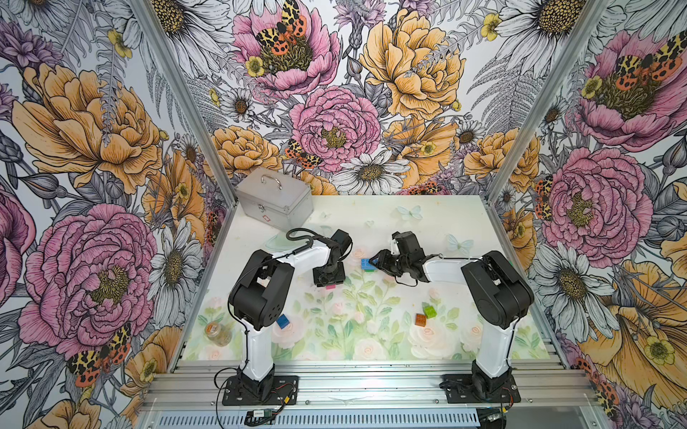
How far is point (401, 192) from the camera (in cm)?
127.1
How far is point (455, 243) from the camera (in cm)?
108.7
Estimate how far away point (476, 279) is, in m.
0.533
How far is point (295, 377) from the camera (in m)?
0.770
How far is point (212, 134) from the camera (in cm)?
102.7
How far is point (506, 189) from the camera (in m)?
1.171
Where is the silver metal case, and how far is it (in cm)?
(273, 198), 102.8 cm
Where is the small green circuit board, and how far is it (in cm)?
(265, 413), 71.7 cm
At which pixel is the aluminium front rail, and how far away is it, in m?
(168, 387), 0.828 m
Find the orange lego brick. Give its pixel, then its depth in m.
(420, 320), 0.869 m
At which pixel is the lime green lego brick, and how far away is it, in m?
(430, 311), 0.890 m
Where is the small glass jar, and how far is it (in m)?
(220, 335), 0.808 m
